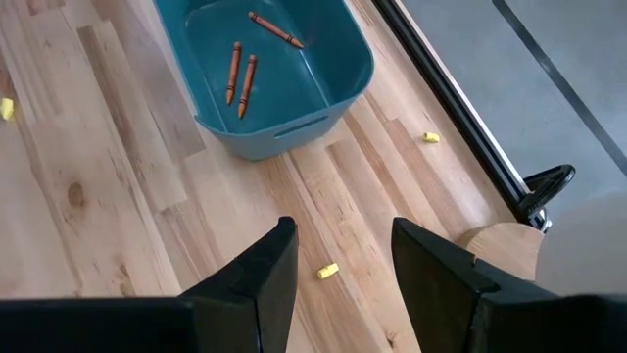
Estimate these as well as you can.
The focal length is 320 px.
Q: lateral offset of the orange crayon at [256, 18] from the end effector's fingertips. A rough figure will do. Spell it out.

Ten centimetres to the left.

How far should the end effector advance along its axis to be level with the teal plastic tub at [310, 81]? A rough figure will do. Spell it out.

Thirty-six centimetres.

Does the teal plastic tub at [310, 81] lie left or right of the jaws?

Left.

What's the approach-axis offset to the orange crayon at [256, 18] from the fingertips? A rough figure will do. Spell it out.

Forty centimetres.

